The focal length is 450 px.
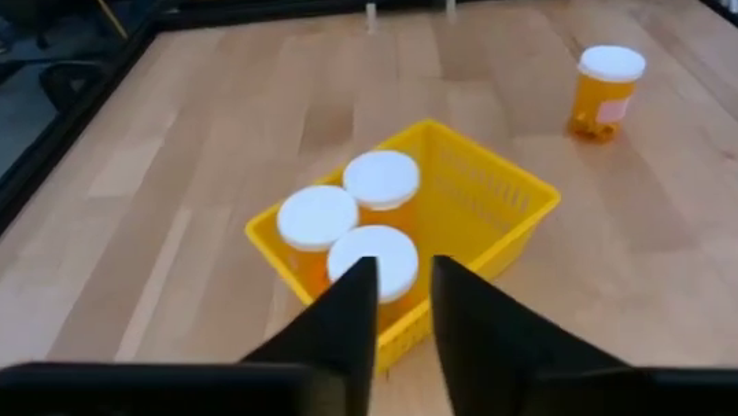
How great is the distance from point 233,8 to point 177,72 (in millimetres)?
149

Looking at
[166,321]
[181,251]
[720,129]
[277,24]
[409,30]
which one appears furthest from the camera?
[277,24]

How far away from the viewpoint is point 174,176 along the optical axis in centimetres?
38.7

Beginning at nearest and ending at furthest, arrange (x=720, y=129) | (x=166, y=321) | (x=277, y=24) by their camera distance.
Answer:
(x=166, y=321) → (x=720, y=129) → (x=277, y=24)

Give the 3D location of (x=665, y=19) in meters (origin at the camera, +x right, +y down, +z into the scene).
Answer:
(0.344, -0.218, 0.509)

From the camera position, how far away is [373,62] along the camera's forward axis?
50.1cm

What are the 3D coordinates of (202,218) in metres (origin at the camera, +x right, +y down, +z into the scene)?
(-0.130, 0.008, 0.345)

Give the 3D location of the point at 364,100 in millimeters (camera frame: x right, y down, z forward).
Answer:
(-5, -108, 446)

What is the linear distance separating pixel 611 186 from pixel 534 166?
5.6cm

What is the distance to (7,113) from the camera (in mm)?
2406

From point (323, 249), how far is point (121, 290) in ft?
0.549

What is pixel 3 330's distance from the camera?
0.941ft

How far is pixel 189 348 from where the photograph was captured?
0.266 metres

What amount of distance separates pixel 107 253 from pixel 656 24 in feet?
1.982

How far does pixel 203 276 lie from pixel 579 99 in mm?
317

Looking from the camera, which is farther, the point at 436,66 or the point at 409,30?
the point at 409,30

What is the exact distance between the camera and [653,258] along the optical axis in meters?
0.281

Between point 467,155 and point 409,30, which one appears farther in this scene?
point 409,30

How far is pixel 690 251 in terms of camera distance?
0.924 feet

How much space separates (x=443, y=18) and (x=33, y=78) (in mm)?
3071

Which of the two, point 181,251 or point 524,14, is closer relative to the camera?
point 181,251

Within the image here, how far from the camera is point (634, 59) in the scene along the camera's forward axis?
0.329 m

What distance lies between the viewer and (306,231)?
229mm
